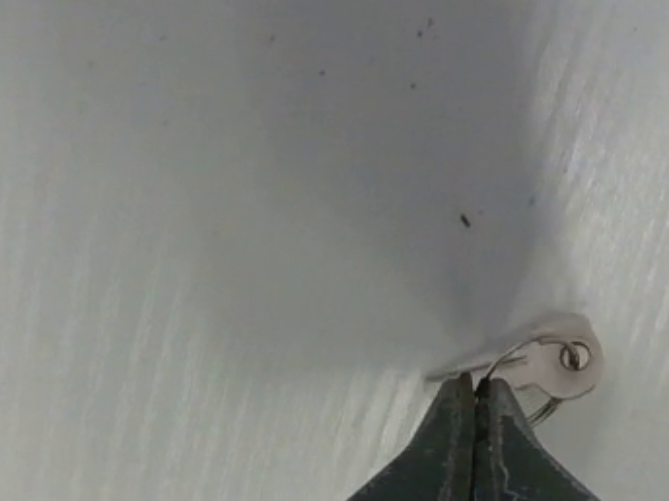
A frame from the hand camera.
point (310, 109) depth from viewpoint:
14.7 cm
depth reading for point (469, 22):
14.0 cm
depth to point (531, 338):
15.7 cm
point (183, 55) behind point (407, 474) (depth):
4.8 cm
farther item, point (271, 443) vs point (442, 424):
Point (271, 443)
